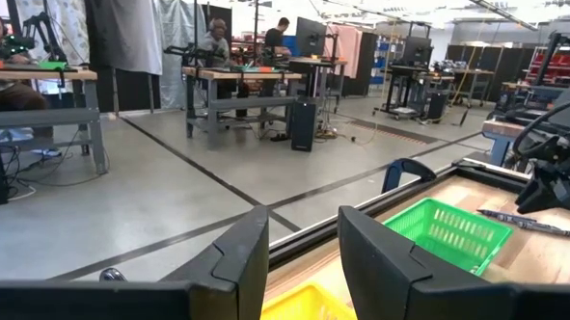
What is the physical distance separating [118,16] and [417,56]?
4.598 meters

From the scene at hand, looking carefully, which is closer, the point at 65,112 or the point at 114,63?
the point at 65,112

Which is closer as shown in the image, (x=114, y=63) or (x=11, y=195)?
(x=11, y=195)

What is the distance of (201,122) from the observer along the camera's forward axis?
3.868 meters

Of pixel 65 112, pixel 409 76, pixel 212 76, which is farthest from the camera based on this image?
pixel 409 76

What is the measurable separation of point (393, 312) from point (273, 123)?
460.2cm

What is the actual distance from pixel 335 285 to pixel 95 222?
2088mm

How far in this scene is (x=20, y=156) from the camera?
279.1 cm

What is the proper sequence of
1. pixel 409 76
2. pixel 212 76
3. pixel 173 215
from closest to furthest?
pixel 173 215 < pixel 212 76 < pixel 409 76

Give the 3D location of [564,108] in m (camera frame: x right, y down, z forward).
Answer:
(0.382, -0.070, 0.433)

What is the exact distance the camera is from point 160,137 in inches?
152.86

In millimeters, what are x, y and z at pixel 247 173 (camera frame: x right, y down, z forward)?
(-360, 134, 2968)

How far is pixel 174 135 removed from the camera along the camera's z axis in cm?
397.4

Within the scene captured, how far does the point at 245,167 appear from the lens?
313.3 centimetres

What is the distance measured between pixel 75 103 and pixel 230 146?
159.6 centimetres

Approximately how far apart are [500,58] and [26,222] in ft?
21.963

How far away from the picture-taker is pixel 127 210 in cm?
214.4

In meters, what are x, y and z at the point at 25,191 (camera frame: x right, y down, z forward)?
(-1.948, 0.235, 2.275)

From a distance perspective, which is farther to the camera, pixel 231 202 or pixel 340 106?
pixel 340 106

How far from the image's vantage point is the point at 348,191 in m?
2.756

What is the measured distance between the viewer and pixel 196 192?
2516 mm

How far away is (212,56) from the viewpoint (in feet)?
11.503

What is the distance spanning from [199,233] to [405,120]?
15.024 ft
